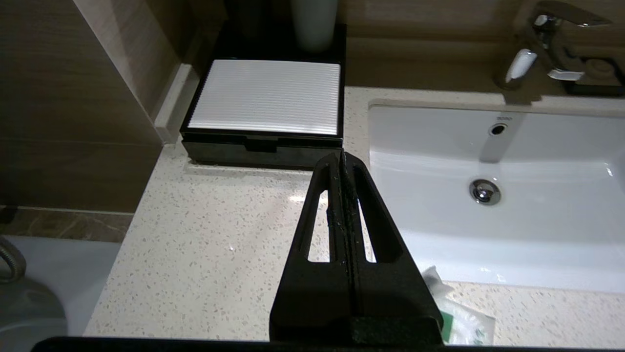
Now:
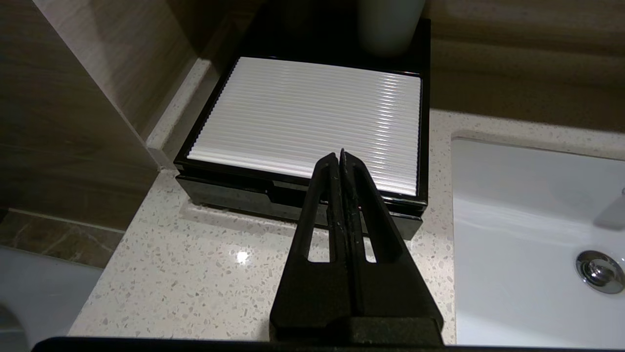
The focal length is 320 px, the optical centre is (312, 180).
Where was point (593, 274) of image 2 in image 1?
[481, 194]
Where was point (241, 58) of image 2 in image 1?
[215, 61]
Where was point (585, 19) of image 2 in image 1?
[445, 18]
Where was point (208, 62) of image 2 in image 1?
[189, 66]
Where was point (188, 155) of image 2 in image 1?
[188, 126]
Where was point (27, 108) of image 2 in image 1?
[67, 105]
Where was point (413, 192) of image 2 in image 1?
[334, 133]
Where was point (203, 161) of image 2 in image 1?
[199, 128]
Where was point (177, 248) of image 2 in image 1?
[185, 192]
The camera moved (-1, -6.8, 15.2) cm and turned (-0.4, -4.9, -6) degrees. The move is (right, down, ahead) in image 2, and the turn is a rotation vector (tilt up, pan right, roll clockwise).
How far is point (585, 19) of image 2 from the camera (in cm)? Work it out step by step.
In image 1: (445, 18)
Lens distortion: small
With the camera's turn undone = (445, 18) rotated by (0.4, 4.9, 6) degrees = (496, 25)
Shift in x = 496 - 585 = -89 px
Pixels from centre = 496 - 312 = 184 px
Depth = (focal length * move right - pixels from centre * move ahead) / shift = (320 * (-1) - 184 * 15.2) / (-89) = (-320 - 2796.8) / (-89) = -3116.8 / (-89) = 35.0 cm
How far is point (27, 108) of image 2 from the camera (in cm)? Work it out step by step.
In image 1: (67, 105)
Lens distortion: small
With the camera's turn undone = (67, 105) rotated by (0.4, 4.9, 6) degrees = (116, 85)
Shift in x = 116 - 27 = 89 px
Pixels from centre = 116 - 312 = -196 px
Depth = (focal length * move right - pixels from centre * move ahead) / shift = (320 * (-1) - (-196) * 15.2) / 89 = (-320 - (-2979.2)) / 89 = 2659.2 / 89 = 29.9 cm
